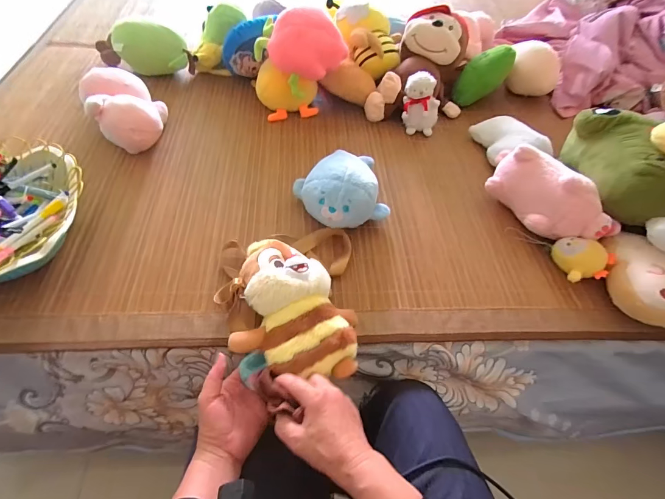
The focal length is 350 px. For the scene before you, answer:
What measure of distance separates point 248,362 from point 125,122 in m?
0.521

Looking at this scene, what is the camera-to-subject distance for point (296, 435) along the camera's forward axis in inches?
15.02

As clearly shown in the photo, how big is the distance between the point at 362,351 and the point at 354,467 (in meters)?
0.222

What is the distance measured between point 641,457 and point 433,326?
0.982 metres

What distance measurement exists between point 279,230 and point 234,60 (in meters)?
0.498

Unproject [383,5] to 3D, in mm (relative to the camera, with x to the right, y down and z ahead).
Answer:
(217, -1031, 1487)

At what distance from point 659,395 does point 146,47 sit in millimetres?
1336

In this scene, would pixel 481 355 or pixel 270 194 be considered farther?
pixel 270 194

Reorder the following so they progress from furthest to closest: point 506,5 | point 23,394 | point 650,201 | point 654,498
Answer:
1. point 506,5
2. point 654,498
3. point 650,201
4. point 23,394

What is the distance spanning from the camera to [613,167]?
25.87 inches

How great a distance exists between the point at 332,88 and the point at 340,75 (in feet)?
0.143

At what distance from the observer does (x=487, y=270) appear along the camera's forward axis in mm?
650

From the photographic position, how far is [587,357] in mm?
621

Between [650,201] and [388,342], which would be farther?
[650,201]

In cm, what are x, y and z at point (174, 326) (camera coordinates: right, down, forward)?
(-24.2, 11.8, 53.2)

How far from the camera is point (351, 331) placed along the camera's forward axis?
501mm

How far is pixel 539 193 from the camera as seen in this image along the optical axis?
66.8cm

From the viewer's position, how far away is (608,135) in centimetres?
69.2

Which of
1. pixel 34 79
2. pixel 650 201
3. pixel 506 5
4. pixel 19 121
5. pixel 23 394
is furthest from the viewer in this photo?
pixel 506 5

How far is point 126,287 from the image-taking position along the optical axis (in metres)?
0.561

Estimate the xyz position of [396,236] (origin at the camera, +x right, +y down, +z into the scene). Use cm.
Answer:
(12.2, -2.4, 67.6)

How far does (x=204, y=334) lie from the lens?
1.724 feet
